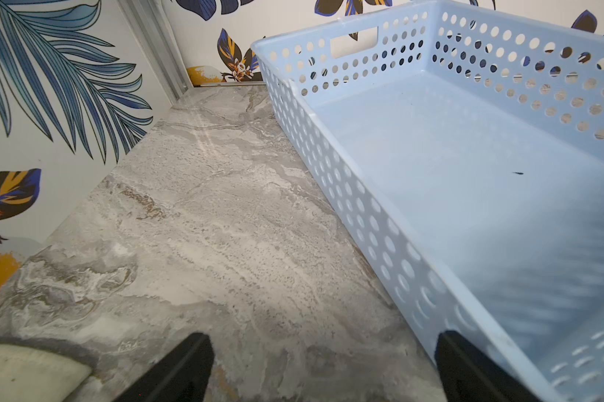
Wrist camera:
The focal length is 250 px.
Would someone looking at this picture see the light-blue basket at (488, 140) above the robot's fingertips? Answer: Yes.
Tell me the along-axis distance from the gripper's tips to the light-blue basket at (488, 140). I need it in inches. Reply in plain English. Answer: Along where the gripper points, the separation between its tips and the light-blue basket at (488, 140) is 8 inches.
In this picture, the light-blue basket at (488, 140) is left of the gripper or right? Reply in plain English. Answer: Horizontally, the light-blue basket at (488, 140) is offset from the gripper to the right.
